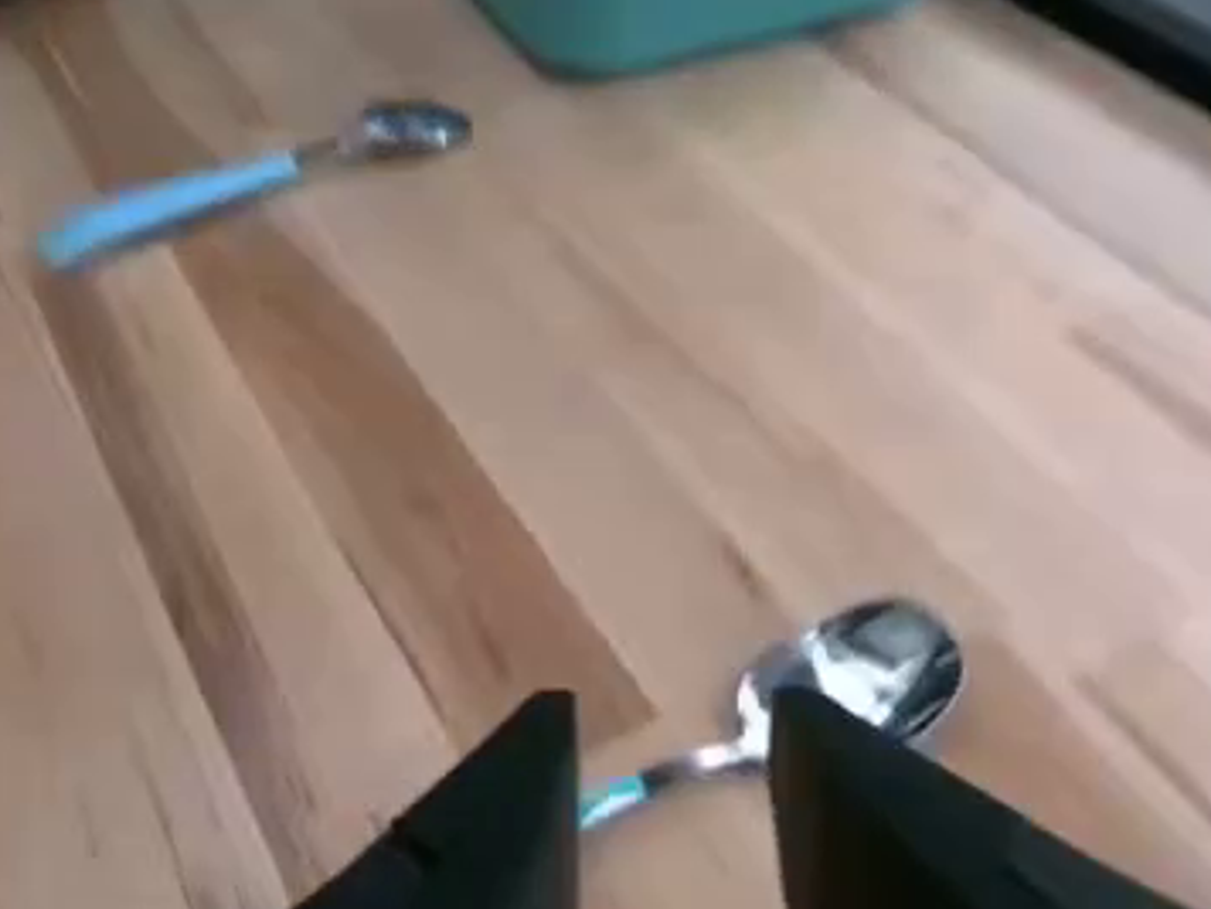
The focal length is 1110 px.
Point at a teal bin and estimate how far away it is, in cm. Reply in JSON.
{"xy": [617, 1], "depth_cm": 39.6}
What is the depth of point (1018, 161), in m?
0.395
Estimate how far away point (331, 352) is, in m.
0.328
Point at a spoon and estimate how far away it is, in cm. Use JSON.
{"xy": [399, 131], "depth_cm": 39.3}
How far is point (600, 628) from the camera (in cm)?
26.6
